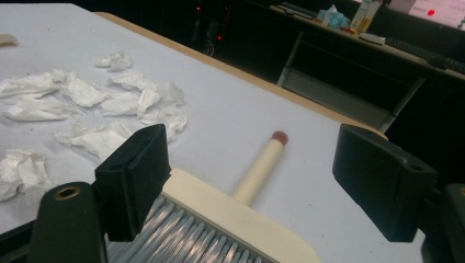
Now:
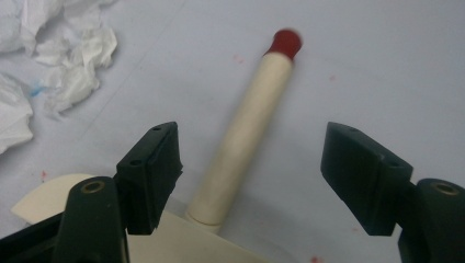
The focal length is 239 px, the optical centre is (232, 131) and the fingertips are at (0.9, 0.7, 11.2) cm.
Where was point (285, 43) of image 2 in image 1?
[280, 136]
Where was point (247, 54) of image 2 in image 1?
[257, 140]
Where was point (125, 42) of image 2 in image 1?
[189, 123]
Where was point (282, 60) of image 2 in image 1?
[279, 144]
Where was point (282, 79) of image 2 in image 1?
[277, 155]
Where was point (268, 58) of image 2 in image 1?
[271, 141]
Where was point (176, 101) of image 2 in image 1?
[216, 155]
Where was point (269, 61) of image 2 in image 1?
[271, 143]
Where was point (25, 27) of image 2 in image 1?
[141, 105]
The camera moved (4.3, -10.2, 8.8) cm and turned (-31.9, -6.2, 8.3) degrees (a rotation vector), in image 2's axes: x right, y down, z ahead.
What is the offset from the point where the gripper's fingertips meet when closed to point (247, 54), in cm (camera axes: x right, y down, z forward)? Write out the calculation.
Match in image 1: (257, 140)
Lens distortion: small
Without the rotation = (257, 140) rotated by (31.9, 6.2, -8.3) degrees = (280, -13)
Parallax in y = -13 - 54 = -67 px
Pixels from centre = -13 - 131 = -144 px
Depth = (focal length * move down - pixels from centre * move ahead) / parallax = (239 * (-10.2) - (-144) * 8.8) / (-67) = (-2437.8 - (-1267.2)) / (-67) = -1170.6 / (-67) = 17.5 cm
Right of the camera = (x - centre x) * depth / focal length = (247 - 232) * 17.5 / 239 = 1.1 cm
Down from the camera = (y - centre y) * depth / focal length = (54 - 131) * 17.5 / 239 = -5.6 cm
From the fingertips = (right, down, depth) - fingertips = (1.1, -5.6, 17.5) - (0.9, 0.7, 11.2) = (0.2, -6.3, 6.3) cm
Would closing now pinch that exact spot? no
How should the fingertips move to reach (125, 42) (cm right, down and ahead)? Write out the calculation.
Match in image 1: (189, 123)
Lens distortion: small
Without the rotation = (189, 123) rotated by (31.9, 6.2, -8.3) degrees = (198, -21)
Parallax in x = 198 - 125 = 73 px
Pixels from centre = 198 - 232 = -34 px
Depth = (focal length * move right - pixels from centre * move ahead) / parallax = (239 * 4.3 - (-34) * 8.8) / 73 = (1027.7 - (-299.2)) / 73 = 1326.9 / 73 = 18.2 cm
Right of the camera = (x - centre x) * depth / focal length = (125 - 232) * 18.2 / 239 = -8.1 cm
Down from the camera = (y - centre y) * depth / focal length = (42 - 131) * 18.2 / 239 = -6.8 cm
From the fingertips = (right, down, depth) - fingertips = (-8.1, -6.8, 18.2) - (0.9, 0.7, 11.2) = (-9.0, -7.5, 7.0) cm
Would closing now pinch that exact spot? no
